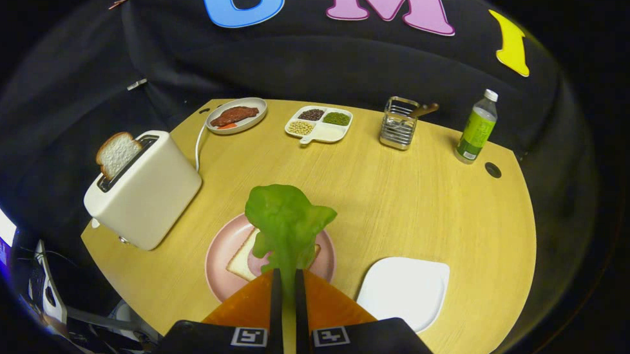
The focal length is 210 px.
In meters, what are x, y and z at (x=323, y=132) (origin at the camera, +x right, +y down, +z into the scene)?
(0.021, -0.123, 0.503)

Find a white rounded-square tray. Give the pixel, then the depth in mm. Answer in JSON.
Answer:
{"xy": [404, 289], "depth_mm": 245}

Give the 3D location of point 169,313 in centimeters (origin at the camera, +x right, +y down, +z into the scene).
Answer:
(-23.4, 25.9, 21.4)

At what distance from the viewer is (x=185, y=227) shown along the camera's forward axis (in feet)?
1.114

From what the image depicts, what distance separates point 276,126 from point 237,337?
566 millimetres

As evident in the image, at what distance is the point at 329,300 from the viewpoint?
96mm

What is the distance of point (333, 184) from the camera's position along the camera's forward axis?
0.404 metres

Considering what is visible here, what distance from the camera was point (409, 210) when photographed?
0.354 metres

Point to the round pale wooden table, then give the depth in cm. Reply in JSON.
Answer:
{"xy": [420, 201], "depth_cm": 36.6}

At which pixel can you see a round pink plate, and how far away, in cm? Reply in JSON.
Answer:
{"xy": [218, 258], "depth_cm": 27.7}

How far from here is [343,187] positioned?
1.303 ft

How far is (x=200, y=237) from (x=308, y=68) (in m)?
0.618

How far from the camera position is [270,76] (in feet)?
2.137

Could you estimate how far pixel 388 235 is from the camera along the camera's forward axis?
1.054ft

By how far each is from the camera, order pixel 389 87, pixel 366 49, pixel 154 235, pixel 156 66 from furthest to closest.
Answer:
pixel 156 66, pixel 389 87, pixel 366 49, pixel 154 235

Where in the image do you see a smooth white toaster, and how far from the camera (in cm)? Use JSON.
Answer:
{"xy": [143, 191], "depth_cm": 26.4}

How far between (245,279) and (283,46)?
70.2cm

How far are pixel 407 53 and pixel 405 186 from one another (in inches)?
16.85

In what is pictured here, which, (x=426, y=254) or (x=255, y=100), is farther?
(x=255, y=100)

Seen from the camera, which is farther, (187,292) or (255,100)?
(255,100)

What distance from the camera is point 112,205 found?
0.671 ft
